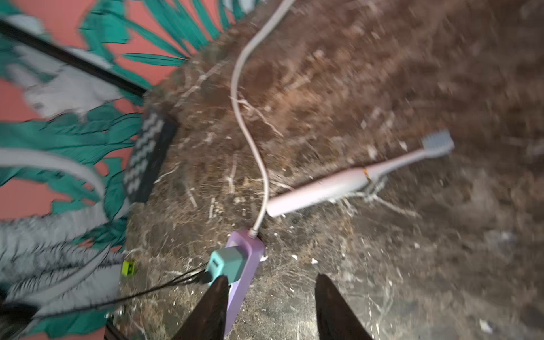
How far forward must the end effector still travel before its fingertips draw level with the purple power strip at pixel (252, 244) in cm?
It's 14.1 centimetres.

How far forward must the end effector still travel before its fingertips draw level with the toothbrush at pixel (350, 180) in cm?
It's 12.8 centimetres.

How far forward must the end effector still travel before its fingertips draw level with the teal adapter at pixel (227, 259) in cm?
It's 10.8 centimetres.

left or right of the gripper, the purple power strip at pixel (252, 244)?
I'd say left.

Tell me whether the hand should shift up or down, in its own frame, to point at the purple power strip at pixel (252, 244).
Go down.

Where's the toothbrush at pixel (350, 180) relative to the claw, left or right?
right

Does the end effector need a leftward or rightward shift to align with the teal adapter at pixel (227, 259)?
Looks like left.

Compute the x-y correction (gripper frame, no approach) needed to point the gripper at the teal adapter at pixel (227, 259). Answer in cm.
Shift 5.4 centimetres left and 10.9 centimetres down.

